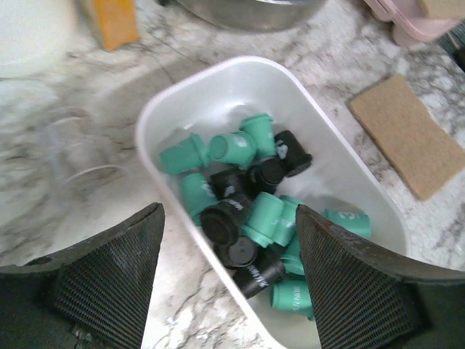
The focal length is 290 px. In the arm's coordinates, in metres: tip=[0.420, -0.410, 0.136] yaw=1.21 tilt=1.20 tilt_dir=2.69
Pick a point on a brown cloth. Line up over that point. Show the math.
Brown cloth: pixel (426, 158)
Going straight down, the gripper lands at: (201, 229)
Offset right in the image ≈ 0.281 m
Offset up in the image ≈ 0.100 m
Image right, in the arm's axes = (cos(yaw), sin(yaw)) = (cos(1.21), sin(1.21)) = (0.353, 0.936)
Image up, in the arm's axes = (-sin(yaw), cos(yaw)) = (-0.936, 0.353)
Move = offset right * image right + offset up * image up = 0.281 * (0.353, 0.936) + 0.100 * (-0.936, 0.353) = (0.006, 0.298) m
Target = tip + move = (0.420, -0.410) + (0.006, 0.298) = (0.426, -0.112) m
Distance to move = sqrt(0.006^2 + 0.298^2) = 0.298 m
Lined up to begin with (within 0.02 m)? 0.298 >= 0.02, so no
